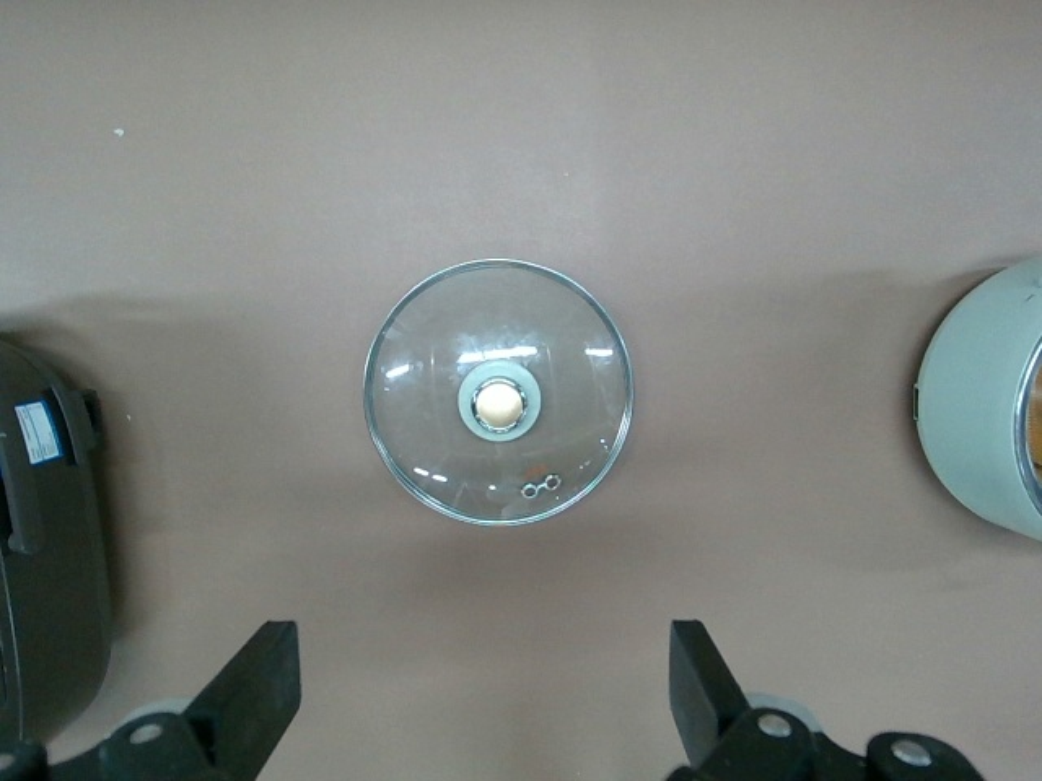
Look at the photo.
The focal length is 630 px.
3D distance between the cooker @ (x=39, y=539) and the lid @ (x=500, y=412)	34.1 cm
